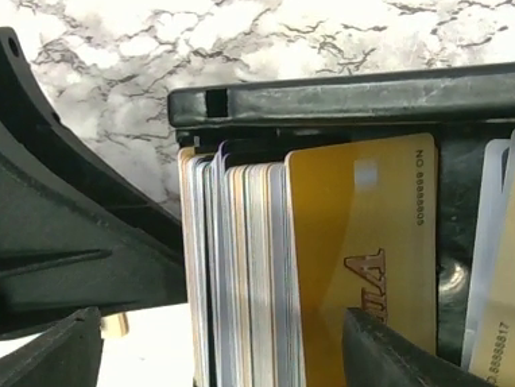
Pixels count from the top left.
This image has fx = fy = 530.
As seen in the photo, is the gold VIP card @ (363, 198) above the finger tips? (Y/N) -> Y
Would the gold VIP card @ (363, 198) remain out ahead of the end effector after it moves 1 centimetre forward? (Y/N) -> Y
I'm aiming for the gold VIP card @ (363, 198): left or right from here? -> Right
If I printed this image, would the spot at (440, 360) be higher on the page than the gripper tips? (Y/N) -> N
